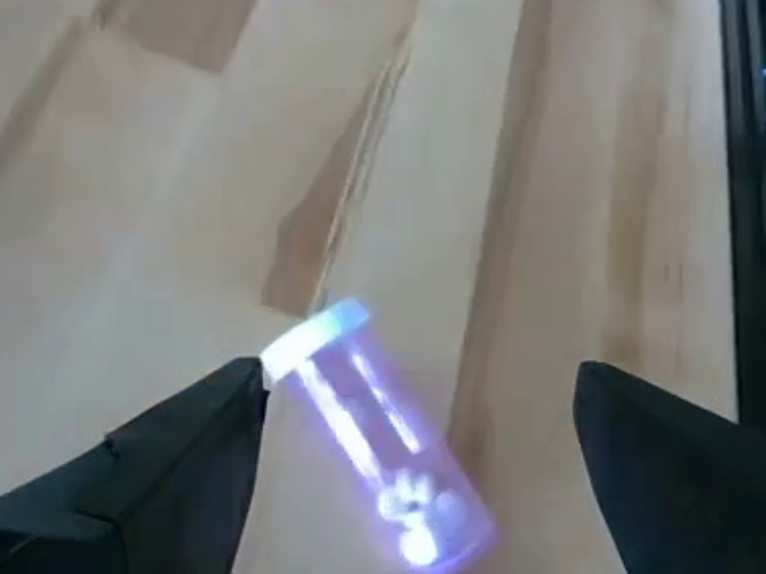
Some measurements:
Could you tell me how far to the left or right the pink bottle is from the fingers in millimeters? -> left by 21
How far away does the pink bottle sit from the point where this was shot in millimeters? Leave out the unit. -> 146
